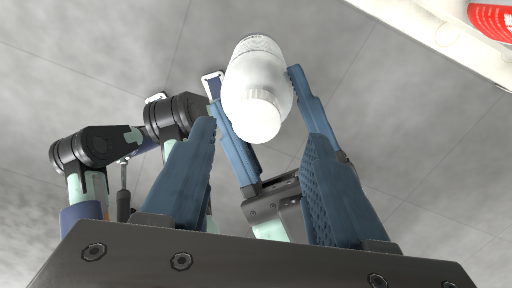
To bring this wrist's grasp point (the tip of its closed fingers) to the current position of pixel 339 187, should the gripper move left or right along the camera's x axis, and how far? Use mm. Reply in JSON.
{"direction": "right", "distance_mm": 30}

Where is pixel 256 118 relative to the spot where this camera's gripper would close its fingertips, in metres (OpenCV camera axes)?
(-0.002, -0.018, 0.020)

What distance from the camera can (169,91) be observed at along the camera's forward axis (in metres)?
0.89

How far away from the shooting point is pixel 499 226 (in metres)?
1.18

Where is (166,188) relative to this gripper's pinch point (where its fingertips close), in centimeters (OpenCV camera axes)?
(-3.1, 1.3, -6.3)

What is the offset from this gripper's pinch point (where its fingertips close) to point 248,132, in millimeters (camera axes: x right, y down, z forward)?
(-7, -9, 25)

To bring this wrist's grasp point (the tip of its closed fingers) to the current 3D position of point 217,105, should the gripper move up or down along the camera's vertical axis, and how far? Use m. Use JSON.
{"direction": "up", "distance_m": 0.032}

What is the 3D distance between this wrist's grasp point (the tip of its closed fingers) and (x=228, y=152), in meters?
0.08

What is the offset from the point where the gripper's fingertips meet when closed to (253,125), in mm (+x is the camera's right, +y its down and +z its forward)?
(-4, -13, 22)

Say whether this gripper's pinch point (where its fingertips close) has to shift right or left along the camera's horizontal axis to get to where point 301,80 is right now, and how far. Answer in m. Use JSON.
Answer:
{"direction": "right", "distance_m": 0.032}

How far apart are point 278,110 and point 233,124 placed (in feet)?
0.10

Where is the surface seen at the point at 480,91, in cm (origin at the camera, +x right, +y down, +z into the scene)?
(71.8, -16.8, 88.2)

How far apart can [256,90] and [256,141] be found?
3.3 centimetres

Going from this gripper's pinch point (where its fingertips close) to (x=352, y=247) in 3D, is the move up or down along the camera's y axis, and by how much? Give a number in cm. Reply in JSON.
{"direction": "down", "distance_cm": 3.0}

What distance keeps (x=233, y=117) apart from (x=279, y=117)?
29 millimetres

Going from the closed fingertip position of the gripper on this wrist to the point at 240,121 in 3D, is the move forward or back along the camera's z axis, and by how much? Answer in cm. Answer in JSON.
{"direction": "forward", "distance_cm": 2.1}

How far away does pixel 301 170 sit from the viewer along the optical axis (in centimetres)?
15.4

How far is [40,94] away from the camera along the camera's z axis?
89.7 centimetres

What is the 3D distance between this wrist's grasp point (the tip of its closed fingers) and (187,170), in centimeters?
6.0

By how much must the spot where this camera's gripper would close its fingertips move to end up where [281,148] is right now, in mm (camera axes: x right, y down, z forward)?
(90, 15, 839)
